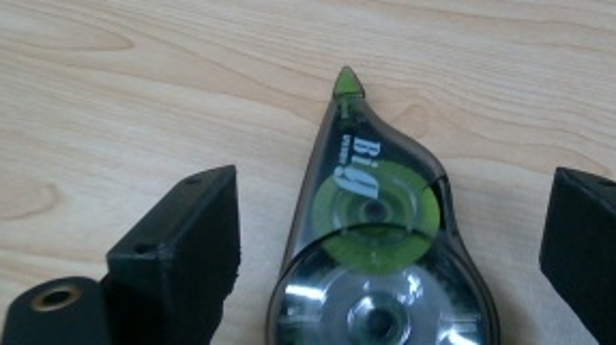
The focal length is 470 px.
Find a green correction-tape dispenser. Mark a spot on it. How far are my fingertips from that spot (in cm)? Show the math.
Where the fingertips would meet: at (381, 204), depth ≈ 11.2 cm
Green correction-tape dispenser: at (385, 328), depth ≈ 9.6 cm
Ahead = object depth - fingertip depth = 9.6 - 11.2 = -1.6 cm
Right of the fingertips ≈ 0.0 cm
Down from the fingertips ≈ 2.5 cm
Straight-line distance = √(ahead² + right² + down²) = √((-1.6)² + 0.0² + 2.5²) = 3.0 cm
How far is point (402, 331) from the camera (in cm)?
9.6
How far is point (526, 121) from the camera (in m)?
0.143
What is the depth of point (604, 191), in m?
0.084
